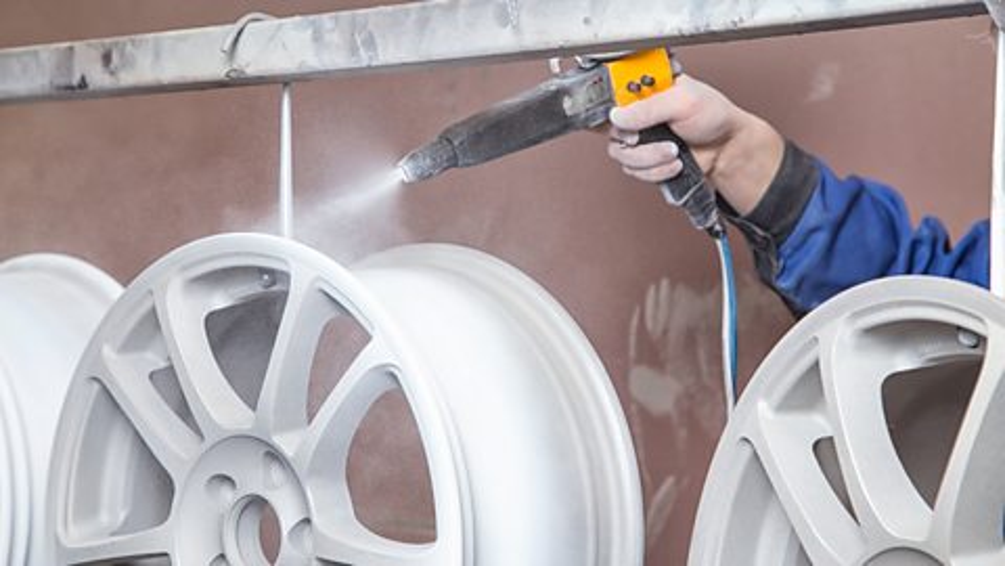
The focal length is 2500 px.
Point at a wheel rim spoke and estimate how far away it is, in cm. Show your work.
Location: (869, 447)
Opposite edges: (832, 334), (901, 539)
Apparent size = sqrt((901 - 832)^2 + (539 - 334)^2) = 216 px
Actual size ≈ 17.5 cm
Depth = focal length * actual size / apparent size = 2500 * 17.5 / 216 = 202.5 cm
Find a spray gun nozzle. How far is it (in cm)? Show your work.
Location: (428, 160)
Opposite edges: (403, 172), (453, 149)
Apparent size = sqrt((453 - 403)^2 + (172 - 149)^2) = 55 px
Actual size ≈ 5.0 cm
Depth = focal length * actual size / apparent size = 2500 * 5.0 / 55 = 227.3 cm
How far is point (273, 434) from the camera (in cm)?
225.0
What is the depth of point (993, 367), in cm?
190.8
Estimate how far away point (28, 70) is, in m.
2.474
